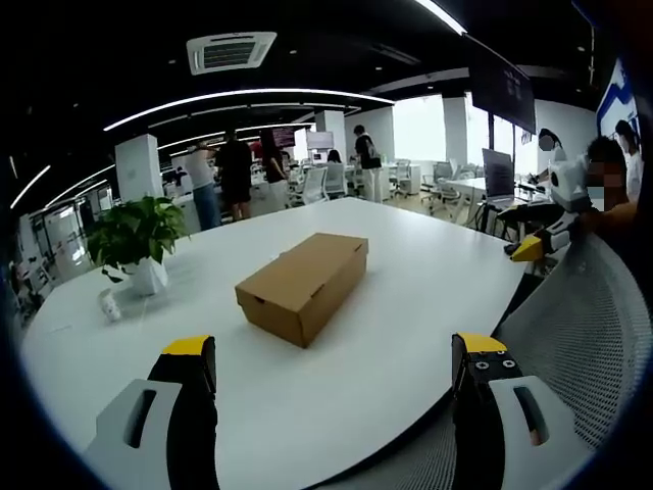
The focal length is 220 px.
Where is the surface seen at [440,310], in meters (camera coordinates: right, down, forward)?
(0.220, 0.140, 0.396)

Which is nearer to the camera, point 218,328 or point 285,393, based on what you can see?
point 285,393

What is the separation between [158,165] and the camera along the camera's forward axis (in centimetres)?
393.4

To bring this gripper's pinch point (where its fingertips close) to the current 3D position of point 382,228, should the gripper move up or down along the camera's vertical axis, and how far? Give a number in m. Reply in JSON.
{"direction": "up", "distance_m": 0.112}

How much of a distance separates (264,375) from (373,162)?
3.849 metres

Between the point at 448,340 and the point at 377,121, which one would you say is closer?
the point at 448,340

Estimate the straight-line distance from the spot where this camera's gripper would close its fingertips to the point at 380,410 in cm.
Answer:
21.5

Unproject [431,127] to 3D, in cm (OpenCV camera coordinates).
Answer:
(243.8, -293.1, 448.6)

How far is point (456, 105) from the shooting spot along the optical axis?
147.10 inches

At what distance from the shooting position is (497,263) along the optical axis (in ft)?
1.704

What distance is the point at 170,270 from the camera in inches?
25.20

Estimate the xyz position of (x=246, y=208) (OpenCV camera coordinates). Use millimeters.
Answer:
(-1223, -480, 2802)

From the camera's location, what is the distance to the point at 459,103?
366.0 centimetres

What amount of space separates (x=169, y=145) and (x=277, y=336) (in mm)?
7003

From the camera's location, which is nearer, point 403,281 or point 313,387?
point 313,387

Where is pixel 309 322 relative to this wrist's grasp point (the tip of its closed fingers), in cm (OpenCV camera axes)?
(-3.9, 8.0, 21.6)

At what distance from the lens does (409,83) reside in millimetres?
3733

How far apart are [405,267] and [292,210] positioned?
0.843 metres

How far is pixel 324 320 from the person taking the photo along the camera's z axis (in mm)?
392

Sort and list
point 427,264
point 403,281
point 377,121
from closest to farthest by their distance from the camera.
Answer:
point 403,281
point 427,264
point 377,121

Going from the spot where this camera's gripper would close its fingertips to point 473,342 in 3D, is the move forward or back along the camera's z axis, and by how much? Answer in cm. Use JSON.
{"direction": "back", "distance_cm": 4.0}

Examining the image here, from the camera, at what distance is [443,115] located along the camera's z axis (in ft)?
13.465

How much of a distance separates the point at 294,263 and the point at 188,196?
11.528ft

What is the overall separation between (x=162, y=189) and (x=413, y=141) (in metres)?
6.698

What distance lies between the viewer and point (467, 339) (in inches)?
3.50

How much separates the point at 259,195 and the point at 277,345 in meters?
2.919

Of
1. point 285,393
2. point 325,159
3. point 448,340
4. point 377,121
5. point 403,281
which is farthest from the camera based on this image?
point 377,121
